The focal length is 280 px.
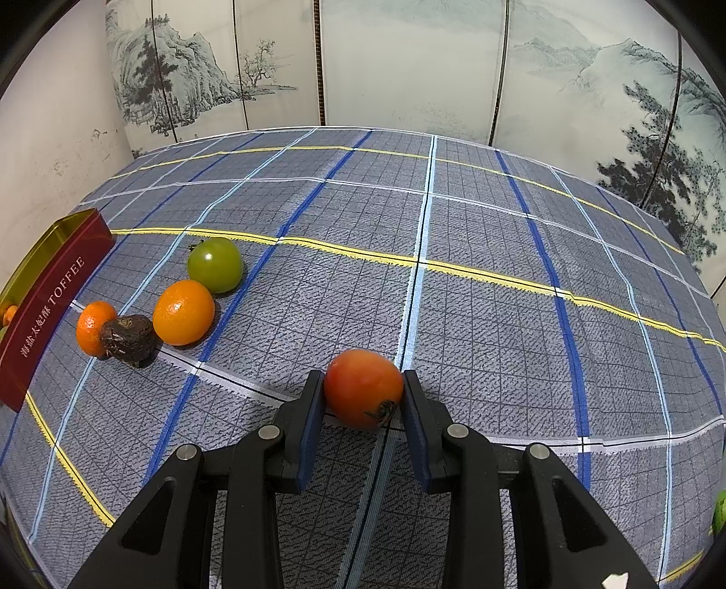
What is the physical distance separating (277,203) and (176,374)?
17.4cm

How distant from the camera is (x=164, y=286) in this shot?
17.3 centimetres

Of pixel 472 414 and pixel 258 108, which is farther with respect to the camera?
pixel 258 108

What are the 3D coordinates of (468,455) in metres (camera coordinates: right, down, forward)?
(0.030, 0.041, 0.065)

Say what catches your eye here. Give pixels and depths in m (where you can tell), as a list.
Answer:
- red tomato [363, 388]: 0.099 m
- dark fruit [127, 339]: 0.113 m
- blue plaid cloth [477, 295]: 0.164 m
- green tomato [214, 264]: 0.146 m
- painted folding screen [409, 64]

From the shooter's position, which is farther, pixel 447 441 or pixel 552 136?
pixel 552 136

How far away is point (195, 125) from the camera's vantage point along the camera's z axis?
0.955 metres

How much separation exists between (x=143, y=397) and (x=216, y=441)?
0.059 metres

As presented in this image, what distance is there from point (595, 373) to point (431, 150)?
13.40 inches

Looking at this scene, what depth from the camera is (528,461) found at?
0.061m

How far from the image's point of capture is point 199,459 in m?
0.062

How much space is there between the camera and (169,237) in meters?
0.214

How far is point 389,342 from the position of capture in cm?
14.3

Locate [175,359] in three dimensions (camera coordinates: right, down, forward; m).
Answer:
(-0.106, 0.030, 0.133)

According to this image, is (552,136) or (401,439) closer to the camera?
(401,439)

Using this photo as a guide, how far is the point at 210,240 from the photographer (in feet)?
0.495

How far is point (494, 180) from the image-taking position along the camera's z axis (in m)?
0.280

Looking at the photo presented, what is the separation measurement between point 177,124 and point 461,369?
1.597 metres
